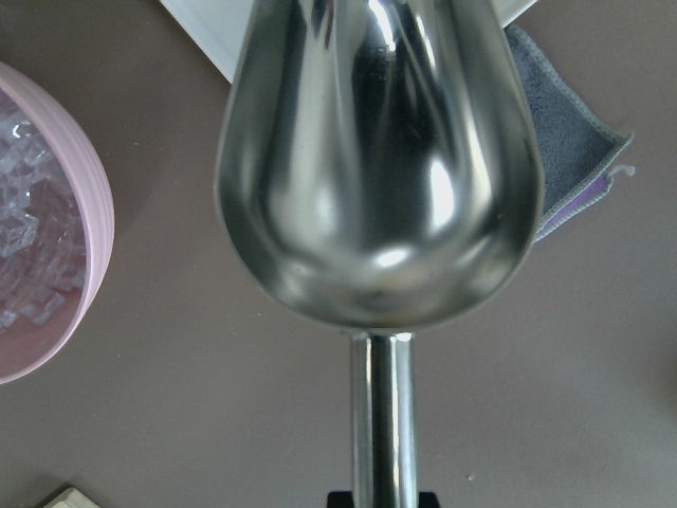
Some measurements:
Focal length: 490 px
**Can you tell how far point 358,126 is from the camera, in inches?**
5.4 in.

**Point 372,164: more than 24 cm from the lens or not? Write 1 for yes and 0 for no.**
0

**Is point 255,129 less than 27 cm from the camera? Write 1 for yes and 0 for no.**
1

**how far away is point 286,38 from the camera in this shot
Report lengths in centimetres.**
14.8 cm.

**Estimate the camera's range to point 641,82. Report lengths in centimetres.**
30.3 cm.

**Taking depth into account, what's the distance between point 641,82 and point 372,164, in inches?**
10.2 in.

